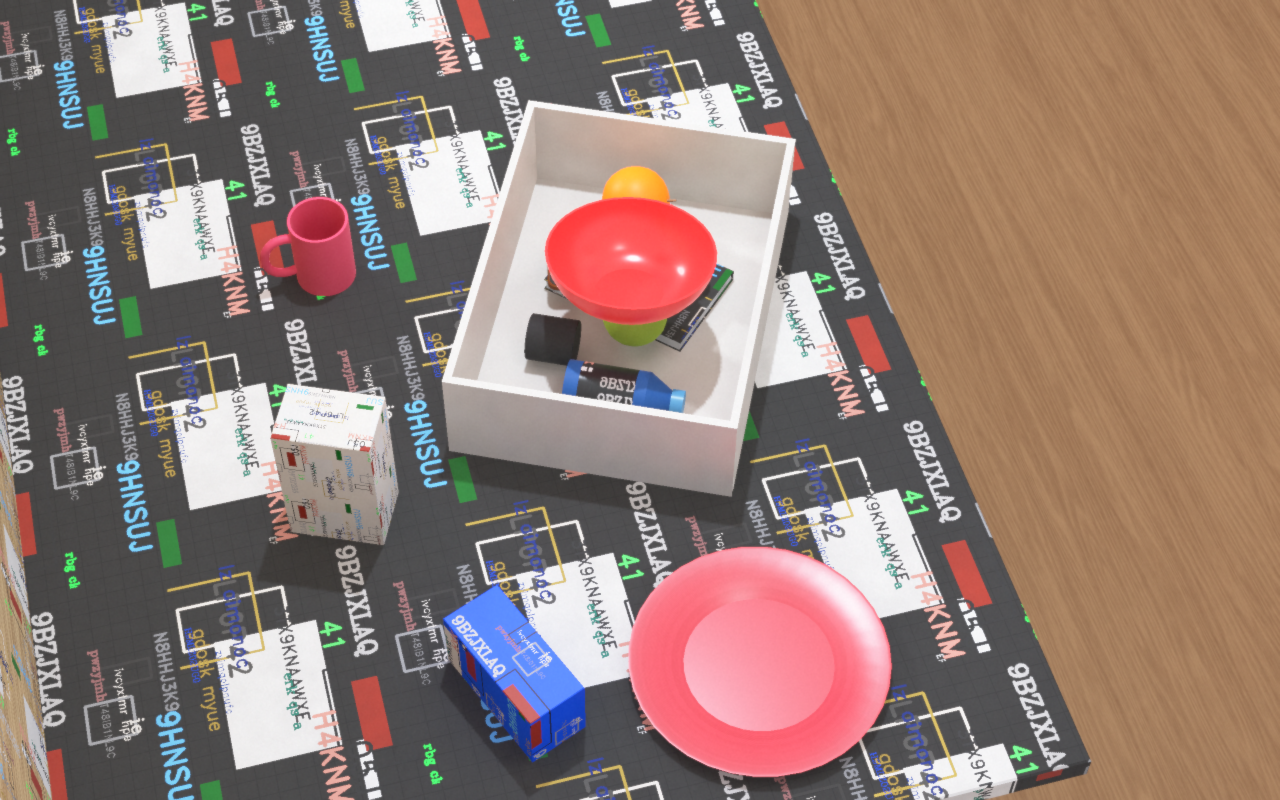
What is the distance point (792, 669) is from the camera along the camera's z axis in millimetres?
2089

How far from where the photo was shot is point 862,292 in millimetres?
2380

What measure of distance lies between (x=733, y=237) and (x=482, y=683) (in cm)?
64.8

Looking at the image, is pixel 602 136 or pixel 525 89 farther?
pixel 525 89

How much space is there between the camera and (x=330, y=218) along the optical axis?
235.7 cm

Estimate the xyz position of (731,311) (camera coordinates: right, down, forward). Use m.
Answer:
(0.101, -0.097, 2.358)

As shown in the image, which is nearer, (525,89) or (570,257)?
(570,257)

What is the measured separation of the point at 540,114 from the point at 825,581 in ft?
2.071

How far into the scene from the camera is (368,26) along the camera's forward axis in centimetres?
262.4

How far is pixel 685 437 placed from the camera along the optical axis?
214.7cm

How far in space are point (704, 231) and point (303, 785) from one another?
0.703m

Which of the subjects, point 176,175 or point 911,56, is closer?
point 176,175

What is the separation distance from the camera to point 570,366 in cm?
223.8

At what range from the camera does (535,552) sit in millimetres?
2172

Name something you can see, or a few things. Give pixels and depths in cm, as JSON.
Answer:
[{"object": "bottle", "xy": [621, 386], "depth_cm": 222.4}, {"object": "bowl", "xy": [630, 259], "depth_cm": 229.2}]

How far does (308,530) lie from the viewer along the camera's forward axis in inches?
85.62

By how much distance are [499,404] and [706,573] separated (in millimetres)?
269

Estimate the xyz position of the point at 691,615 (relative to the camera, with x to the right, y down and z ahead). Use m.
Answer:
(0.051, 0.213, 2.121)
